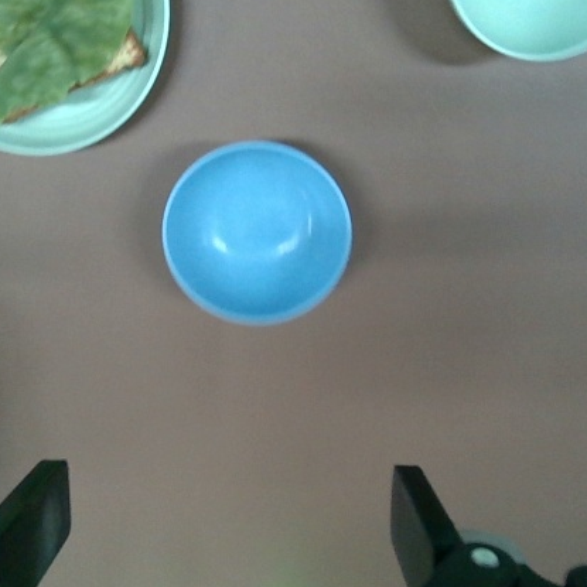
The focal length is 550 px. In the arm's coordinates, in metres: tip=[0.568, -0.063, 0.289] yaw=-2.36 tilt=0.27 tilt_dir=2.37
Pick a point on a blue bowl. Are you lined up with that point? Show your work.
Blue bowl: at (256, 231)
Where the gripper would land: (249, 236)
Offset right in the image: about 0.006 m
Offset up in the image: about 0.004 m
Image right, in the arm's axes = (cos(yaw), sin(yaw)) = (cos(-2.36), sin(-2.36)) = (-0.710, -0.704)
Image up, in the arm's axes = (-sin(yaw), cos(yaw)) = (0.704, -0.710)
Move = offset right * image right + offset up * image up = 0.006 * (-0.710, -0.704) + 0.004 * (0.704, -0.710) = (-0.001, -0.007) m
New position = tip + move = (0.568, -0.063) + (-0.001, -0.007) = (0.567, -0.070) m
Length of the move = sqrt((-0.001)^2 + (-0.007)^2) = 0.007 m
Lined up (within 0.02 m)? 0.007 < 0.02, so yes
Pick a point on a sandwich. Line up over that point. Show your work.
Sandwich: at (40, 12)
Where the gripper would land: (249, 236)
Offset right in the image: about -0.131 m
Offset up in the image: about 0.163 m
Image right, in the arm's axes = (cos(yaw), sin(yaw)) = (cos(-2.36), sin(-2.36)) = (-0.710, -0.704)
Image up, in the arm's axes = (-sin(yaw), cos(yaw)) = (0.704, -0.710)
Move = offset right * image right + offset up * image up = -0.131 * (-0.710, -0.704) + 0.163 * (0.704, -0.710) = (0.208, -0.024) m
New position = tip + move = (0.568, -0.063) + (0.208, -0.024) = (0.776, -0.087) m
Length of the move = sqrt(0.208^2 + (-0.024)^2) = 0.209 m
Already lined up (within 0.02 m)? 0.209 >= 0.02, so no
